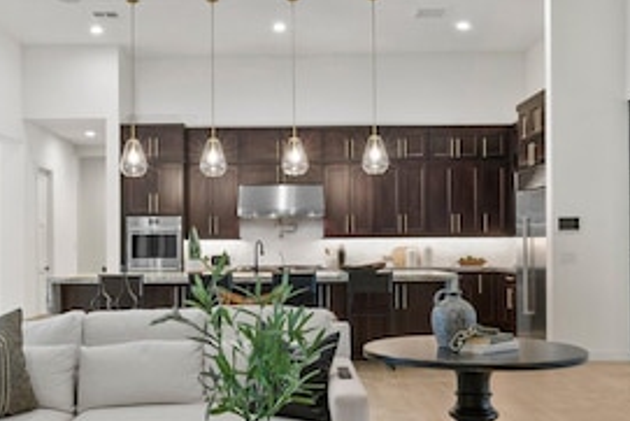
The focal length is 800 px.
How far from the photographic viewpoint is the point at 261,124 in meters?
10.1

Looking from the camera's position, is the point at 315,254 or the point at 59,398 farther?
the point at 315,254

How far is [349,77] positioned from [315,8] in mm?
1988

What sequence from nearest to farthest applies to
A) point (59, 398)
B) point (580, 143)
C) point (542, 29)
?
point (59, 398), point (580, 143), point (542, 29)

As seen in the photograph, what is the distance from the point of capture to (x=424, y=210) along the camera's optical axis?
10.1 m

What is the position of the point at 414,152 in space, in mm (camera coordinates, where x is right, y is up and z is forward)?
(1222, 709, 10047)

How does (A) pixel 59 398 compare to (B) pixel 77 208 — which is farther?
(B) pixel 77 208

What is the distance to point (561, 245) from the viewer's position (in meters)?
7.52

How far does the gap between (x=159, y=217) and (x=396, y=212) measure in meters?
2.94

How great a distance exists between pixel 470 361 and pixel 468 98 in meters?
7.37

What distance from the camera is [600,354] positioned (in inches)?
295

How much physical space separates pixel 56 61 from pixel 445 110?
15.7 feet

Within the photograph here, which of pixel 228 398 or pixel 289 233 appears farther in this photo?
pixel 289 233

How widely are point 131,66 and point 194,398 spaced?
728cm

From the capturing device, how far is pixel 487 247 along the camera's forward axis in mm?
10232

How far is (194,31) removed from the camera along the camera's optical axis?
898cm

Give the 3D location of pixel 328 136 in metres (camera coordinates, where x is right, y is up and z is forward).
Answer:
(0.16, 0.91, 10.03)

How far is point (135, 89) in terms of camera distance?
10133mm

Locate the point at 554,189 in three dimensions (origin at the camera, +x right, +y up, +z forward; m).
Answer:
(2.21, 0.18, 7.57)

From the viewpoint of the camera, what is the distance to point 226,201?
9.99m

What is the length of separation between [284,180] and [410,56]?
2.21 metres

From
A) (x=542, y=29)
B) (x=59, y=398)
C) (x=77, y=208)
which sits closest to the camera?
(x=59, y=398)

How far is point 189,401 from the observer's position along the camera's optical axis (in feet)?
11.5
